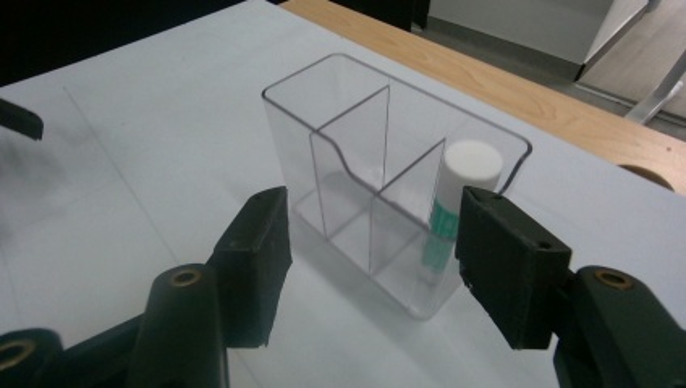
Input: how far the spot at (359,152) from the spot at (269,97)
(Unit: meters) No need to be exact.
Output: approx 0.06 m
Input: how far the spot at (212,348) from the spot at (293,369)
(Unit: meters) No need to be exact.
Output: approx 0.16 m
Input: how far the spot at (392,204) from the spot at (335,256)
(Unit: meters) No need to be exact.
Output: approx 0.09 m
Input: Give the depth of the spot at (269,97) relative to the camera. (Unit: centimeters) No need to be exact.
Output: Looks like 20 cm.
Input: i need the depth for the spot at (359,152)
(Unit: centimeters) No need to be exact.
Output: 22 cm from the camera.
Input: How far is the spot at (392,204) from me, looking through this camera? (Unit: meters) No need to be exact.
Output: It's about 0.16 m away.
